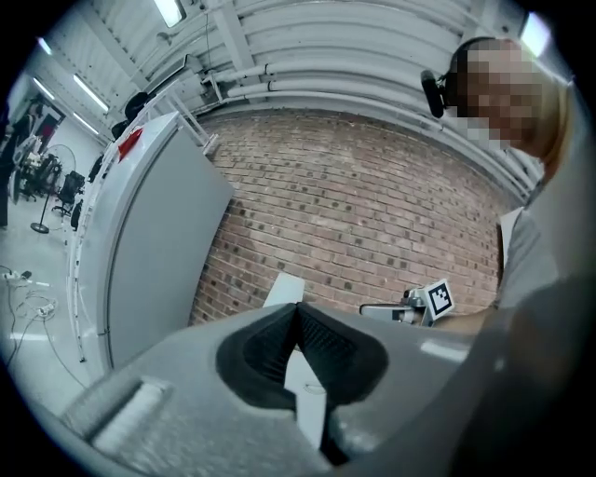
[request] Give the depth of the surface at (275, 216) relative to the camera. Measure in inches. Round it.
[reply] 32 in from the camera.
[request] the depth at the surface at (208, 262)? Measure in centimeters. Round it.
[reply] 81 cm or so.
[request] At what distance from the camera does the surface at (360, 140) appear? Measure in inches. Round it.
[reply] About 35 in from the camera.
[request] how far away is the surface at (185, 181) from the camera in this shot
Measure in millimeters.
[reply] The camera is 479 mm from the surface at (185, 181).
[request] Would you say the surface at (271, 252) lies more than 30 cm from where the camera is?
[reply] yes
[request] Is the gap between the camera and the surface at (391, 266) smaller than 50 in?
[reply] yes
